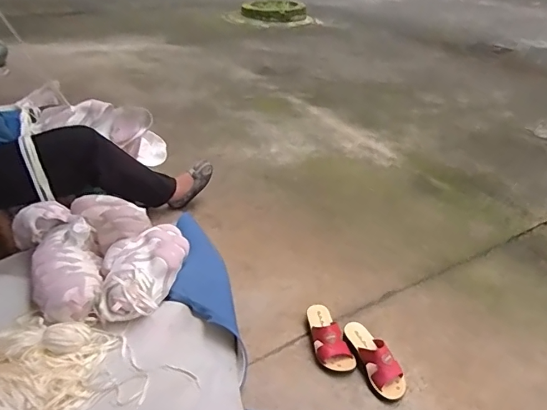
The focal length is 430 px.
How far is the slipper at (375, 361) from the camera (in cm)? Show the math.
Edges: (355, 321), (397, 400)
Real span across the line of sight ≈ 23.0 cm
Span in the image = √((397 − 355)² + (400 − 321)²) = 89 px
Distance = focal length × real span ÷ span in the image = 430 × 23.0 ÷ 89 = 111.1 cm
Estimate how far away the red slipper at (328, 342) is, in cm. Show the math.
Edges: (311, 305), (344, 372)
Real span across the line of sight ≈ 20.1 cm
Span in the image = √((344 − 311)² + (372 − 305)²) = 75 px
Distance = focal length × real span ÷ span in the image = 430 × 20.1 ÷ 75 = 115.2 cm
